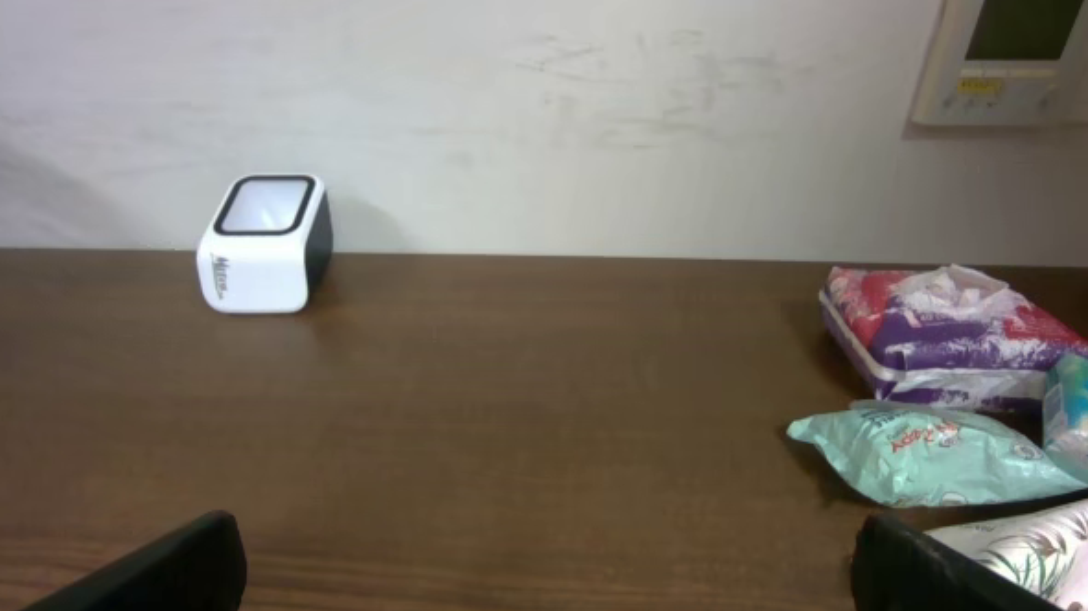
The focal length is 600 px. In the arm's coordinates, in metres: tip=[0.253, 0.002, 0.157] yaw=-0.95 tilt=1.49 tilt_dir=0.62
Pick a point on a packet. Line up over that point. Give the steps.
Packet: pixel (923, 457)
Where the gripper would land: below the picture
Error right in the picture ≈ 0.200 m
Error up in the picture ≈ 0.173 m
Picture right, in the arm's axes = (cos(yaw), sin(yaw)) = (cos(-0.95), sin(-0.95)) = (0.582, -0.813)
Picture up, in the arm's axes = (-sin(yaw), cos(yaw)) = (0.813, 0.582)
Move = error right · picture right + error up · picture up = 0.200 · (0.582, -0.813) + 0.173 · (0.813, 0.582) = (0.257, -0.062) m
New position = tip + move = (0.253, 0.002) + (0.257, -0.062) = (0.510, -0.060) m
Distance to move = √(0.257² + (-0.062)²) = 0.264 m
Lined up before moving (within 0.02 m)? 0.264 ≥ 0.02, so no
